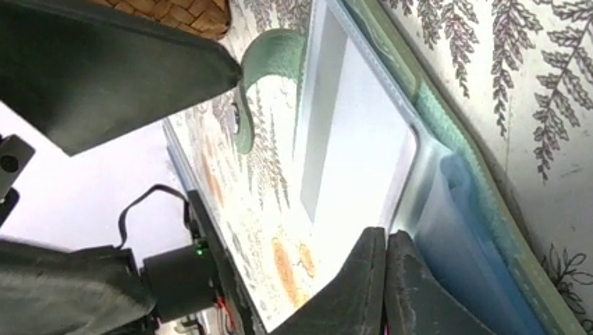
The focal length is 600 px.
Q1. Estimate how far from the lens point (81, 296) is. Report lengths in mm.
A1. 118

Q2. Assess if point (508, 255) is at a larger distance from the camera than point (265, 175).
A2. No

Q3. Judging from the image, how far is point (254, 324) from point (284, 235)? Report lengths in mm.
A3. 214

